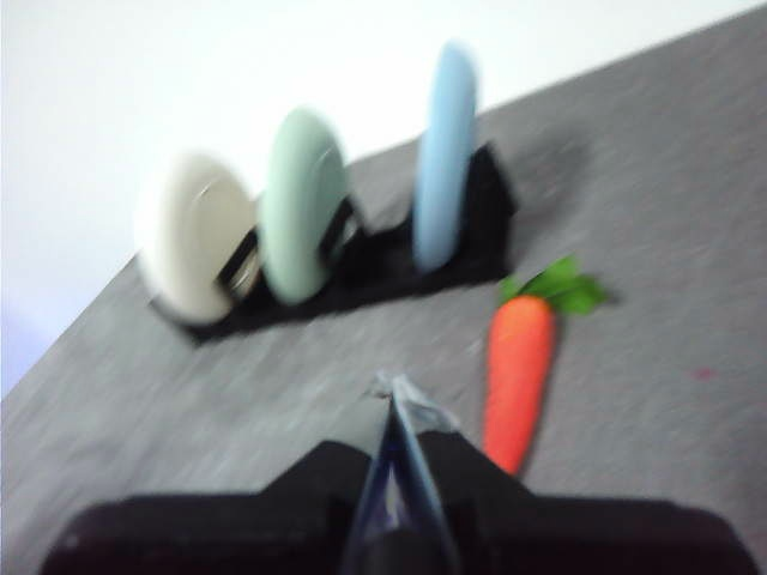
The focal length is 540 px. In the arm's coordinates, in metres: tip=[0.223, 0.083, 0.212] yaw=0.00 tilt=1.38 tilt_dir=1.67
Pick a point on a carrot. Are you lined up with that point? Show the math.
Carrot: pixel (518, 377)
Where the gripper would land, going straight down: below the picture
Error right in the picture ≈ 0.013 m
Error up in the picture ≈ 0.158 m
Picture right, in the arm's axes = (cos(yaw), sin(yaw)) = (cos(0.00), sin(0.00)) = (1.000, 0.000)
Picture up, in the arm's axes = (-sin(yaw), cos(yaw)) = (0.000, 1.000)
Move = error right × picture right + error up × picture up = 0.013 × (1.000, 0.000) + 0.158 × (0.000, 1.000) = (0.013, 0.158) m
Goal = tip + move = (0.223, 0.083) + (0.013, 0.158) = (0.236, 0.241) m
Length of the move = √(0.013² + 0.158²) = 0.159 m
Lined up (within 0.02 m)? 0.159 ≥ 0.02, so no
